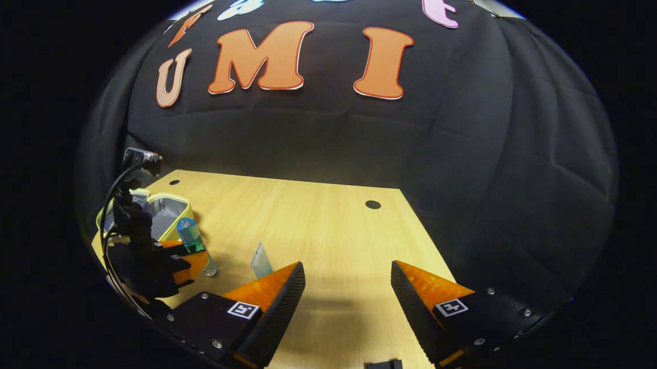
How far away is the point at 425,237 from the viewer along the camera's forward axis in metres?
0.44

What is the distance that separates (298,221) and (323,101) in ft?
1.37

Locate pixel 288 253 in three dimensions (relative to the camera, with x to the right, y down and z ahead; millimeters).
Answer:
(-90, 172, 378)

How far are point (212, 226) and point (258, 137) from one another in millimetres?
375

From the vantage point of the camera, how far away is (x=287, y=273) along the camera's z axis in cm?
12.6

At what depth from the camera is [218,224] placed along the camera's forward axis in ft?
1.45

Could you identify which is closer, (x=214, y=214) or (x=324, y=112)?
(x=214, y=214)

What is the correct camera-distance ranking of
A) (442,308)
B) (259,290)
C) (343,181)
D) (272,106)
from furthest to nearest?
1. (343,181)
2. (272,106)
3. (259,290)
4. (442,308)

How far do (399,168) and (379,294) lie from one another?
0.53m

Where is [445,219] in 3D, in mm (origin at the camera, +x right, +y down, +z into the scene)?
(517, 180, 692)

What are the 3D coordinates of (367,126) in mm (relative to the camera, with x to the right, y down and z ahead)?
(126, -218, 580)

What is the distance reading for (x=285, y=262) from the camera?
1.160ft

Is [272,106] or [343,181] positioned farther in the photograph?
[343,181]

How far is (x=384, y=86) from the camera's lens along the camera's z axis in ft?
1.62

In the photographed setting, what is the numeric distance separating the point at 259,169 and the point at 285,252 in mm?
437

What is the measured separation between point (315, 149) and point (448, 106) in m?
0.52

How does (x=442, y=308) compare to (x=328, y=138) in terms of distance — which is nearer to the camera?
(x=442, y=308)

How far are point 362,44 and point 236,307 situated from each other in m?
0.68

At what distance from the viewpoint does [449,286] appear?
83 millimetres

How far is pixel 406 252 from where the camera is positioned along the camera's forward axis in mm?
385

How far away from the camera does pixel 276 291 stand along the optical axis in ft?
0.32

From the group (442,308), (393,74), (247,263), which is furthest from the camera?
(393,74)

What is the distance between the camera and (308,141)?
2.040 ft
